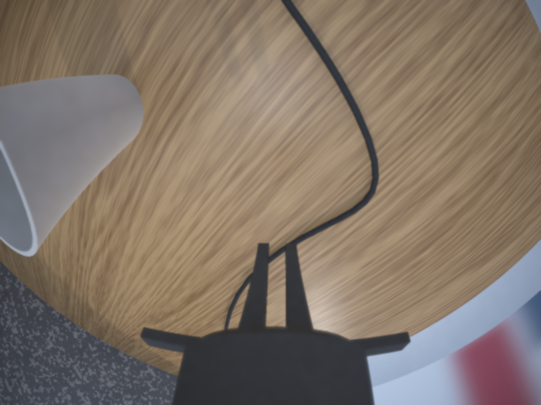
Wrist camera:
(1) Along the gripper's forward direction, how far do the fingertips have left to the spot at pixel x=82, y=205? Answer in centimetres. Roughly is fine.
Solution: 5 cm
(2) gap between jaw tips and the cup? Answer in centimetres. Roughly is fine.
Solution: 13 cm
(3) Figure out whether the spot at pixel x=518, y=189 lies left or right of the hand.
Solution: right
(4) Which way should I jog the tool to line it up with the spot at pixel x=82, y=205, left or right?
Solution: left
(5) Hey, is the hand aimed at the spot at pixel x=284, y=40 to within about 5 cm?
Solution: no
